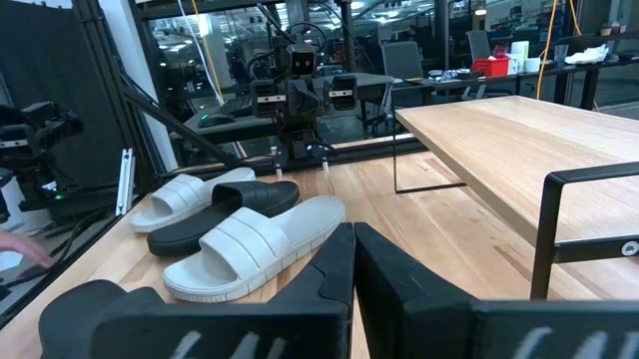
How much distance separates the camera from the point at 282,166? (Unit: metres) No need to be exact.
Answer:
about 0.74 m
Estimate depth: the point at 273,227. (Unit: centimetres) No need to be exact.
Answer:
about 39 cm
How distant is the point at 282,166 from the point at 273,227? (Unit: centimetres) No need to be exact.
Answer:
about 37 cm
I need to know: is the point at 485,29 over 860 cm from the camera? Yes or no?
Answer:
no
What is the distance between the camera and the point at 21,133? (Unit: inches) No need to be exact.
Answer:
about 27 in
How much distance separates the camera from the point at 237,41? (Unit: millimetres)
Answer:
about 3594 mm
